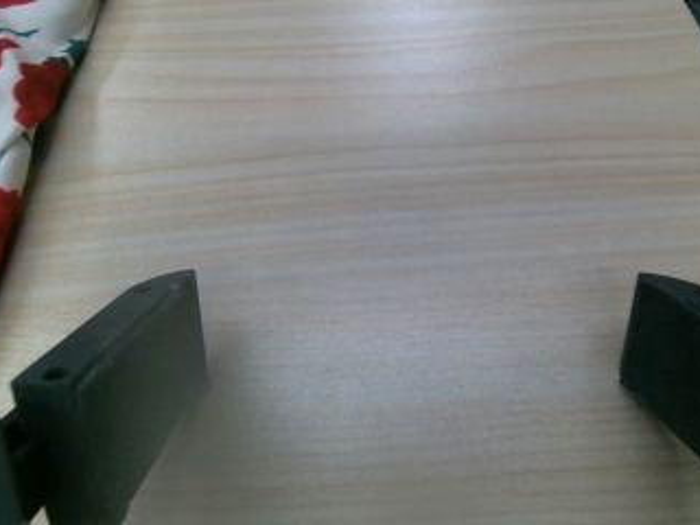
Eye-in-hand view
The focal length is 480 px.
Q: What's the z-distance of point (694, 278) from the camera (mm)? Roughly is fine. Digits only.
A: 104
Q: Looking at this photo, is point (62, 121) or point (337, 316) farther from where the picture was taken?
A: point (62, 121)
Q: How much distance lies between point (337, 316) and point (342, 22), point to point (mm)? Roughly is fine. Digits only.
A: 98
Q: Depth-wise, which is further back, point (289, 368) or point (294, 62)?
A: point (294, 62)
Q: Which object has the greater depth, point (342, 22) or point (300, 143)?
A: point (342, 22)
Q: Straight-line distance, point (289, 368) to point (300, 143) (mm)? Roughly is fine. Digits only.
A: 60
